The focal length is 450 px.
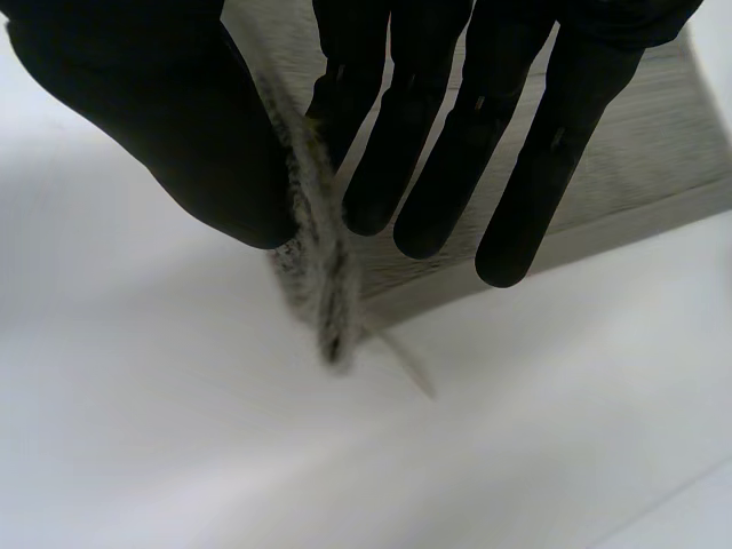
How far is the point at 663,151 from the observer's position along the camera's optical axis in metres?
0.270

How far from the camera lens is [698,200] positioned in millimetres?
274

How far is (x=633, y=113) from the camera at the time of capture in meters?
0.264

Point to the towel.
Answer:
[315,287]

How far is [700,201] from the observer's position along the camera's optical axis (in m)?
0.275

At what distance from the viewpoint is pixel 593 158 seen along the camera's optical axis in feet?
0.834

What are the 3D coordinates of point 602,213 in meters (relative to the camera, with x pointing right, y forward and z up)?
(0.136, 0.253, 0.033)

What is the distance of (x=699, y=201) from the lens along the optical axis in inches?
10.80

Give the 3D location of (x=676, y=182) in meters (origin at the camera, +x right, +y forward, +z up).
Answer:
(0.191, 0.270, 0.054)

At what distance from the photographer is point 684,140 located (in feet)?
0.902

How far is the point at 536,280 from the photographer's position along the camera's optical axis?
0.779ft
